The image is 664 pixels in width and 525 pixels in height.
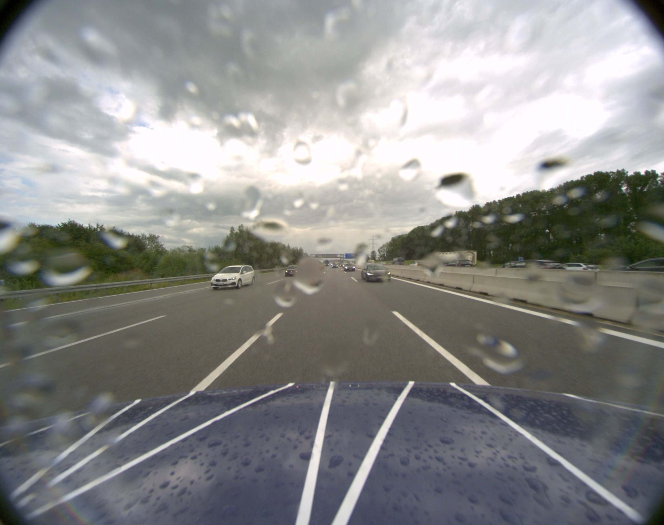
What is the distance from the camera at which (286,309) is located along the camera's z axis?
8.57m

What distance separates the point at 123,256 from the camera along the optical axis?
135 feet

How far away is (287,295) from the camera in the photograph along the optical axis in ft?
41.4

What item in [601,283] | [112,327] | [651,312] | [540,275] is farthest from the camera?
[540,275]

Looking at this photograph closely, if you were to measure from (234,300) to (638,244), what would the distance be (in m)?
74.4

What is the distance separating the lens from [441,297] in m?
10.4

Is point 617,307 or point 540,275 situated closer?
point 617,307

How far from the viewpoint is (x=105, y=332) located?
6.24 m

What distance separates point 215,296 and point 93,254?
43.3 m

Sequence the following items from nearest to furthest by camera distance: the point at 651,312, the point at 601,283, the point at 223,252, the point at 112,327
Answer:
the point at 651,312, the point at 112,327, the point at 601,283, the point at 223,252

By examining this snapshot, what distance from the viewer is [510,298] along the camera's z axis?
341 inches

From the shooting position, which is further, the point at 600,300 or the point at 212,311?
the point at 212,311

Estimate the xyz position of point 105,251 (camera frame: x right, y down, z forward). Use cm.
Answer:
(-3966, -238, 4052)

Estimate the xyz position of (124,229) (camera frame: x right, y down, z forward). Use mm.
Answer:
(-46754, -7913, 52121)

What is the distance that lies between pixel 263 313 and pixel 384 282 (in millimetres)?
12310

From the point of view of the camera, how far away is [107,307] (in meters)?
10.3

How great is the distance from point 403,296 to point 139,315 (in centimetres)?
1050

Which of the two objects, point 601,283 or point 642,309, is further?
point 601,283

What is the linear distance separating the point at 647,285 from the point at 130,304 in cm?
2063

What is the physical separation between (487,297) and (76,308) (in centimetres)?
1798

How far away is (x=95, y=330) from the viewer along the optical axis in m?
6.52

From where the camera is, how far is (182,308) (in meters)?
9.58

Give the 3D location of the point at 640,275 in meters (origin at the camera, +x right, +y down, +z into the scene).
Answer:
(11.20, 0.38, 8.50)
